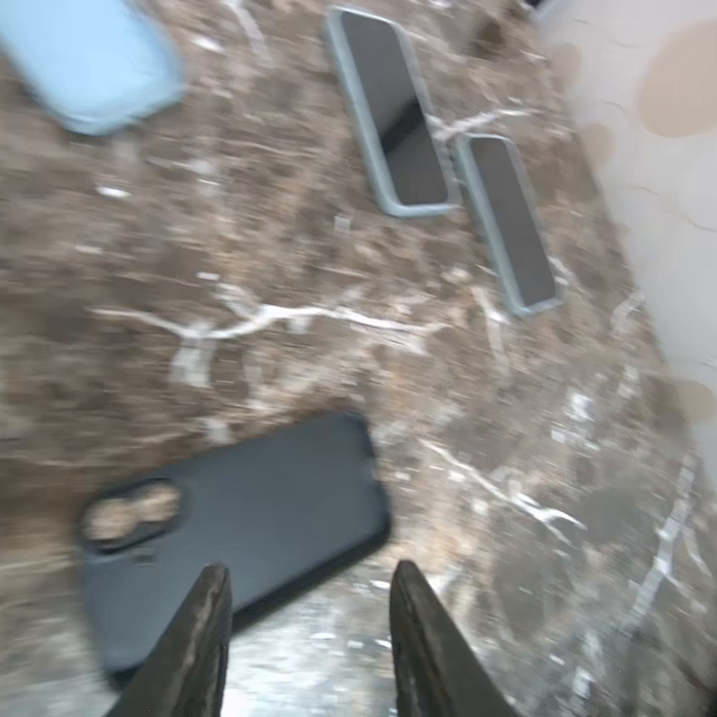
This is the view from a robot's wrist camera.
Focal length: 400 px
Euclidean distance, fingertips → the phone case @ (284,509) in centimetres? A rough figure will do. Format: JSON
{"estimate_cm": 11}
